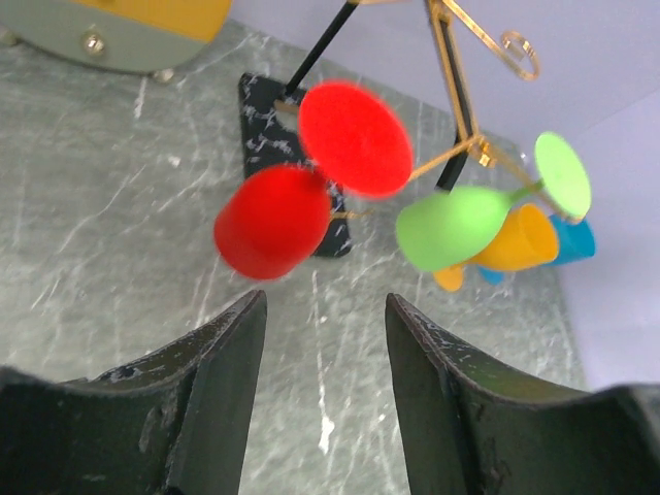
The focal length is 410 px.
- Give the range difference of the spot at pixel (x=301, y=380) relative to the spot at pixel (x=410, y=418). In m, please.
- The spot at pixel (x=301, y=380) sits deeper in the scene than the spot at pixel (x=410, y=418), by 0.359 meters.
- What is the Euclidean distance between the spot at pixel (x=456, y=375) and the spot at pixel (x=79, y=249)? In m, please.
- The actual distance between the spot at pixel (x=456, y=375) and the spot at pixel (x=79, y=249) is close to 0.406 meters.
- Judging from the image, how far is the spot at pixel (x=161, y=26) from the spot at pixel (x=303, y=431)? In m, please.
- The distance from the spot at pixel (x=161, y=26) to the spot at pixel (x=303, y=431) is 0.448 meters.
